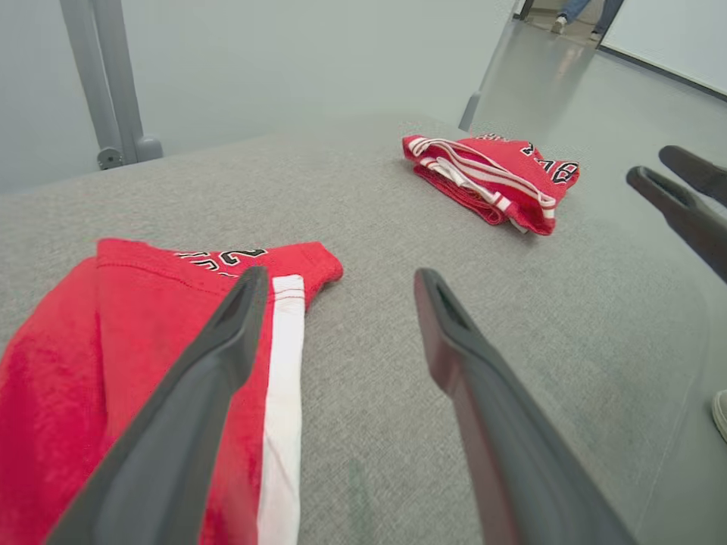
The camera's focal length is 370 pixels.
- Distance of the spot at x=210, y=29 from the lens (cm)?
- I'd estimate 54.8 centimetres.
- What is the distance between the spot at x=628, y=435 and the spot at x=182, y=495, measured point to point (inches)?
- Looks like 12.1 inches.
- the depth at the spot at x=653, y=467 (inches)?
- Around 10.2 inches.
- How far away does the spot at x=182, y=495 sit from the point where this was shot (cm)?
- About 5.7 centimetres.
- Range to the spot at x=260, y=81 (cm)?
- Maybe 66.3 centimetres.
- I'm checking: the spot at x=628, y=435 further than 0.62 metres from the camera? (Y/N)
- N.
